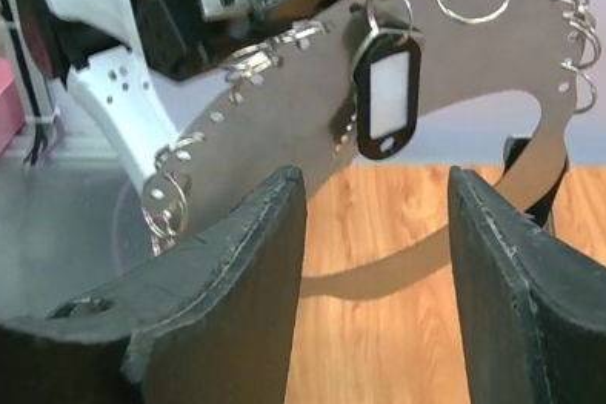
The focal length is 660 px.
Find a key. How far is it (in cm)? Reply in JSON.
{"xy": [386, 63], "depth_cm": 18.3}
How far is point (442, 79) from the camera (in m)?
0.196
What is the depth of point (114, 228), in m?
0.748
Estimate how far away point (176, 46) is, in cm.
36.9
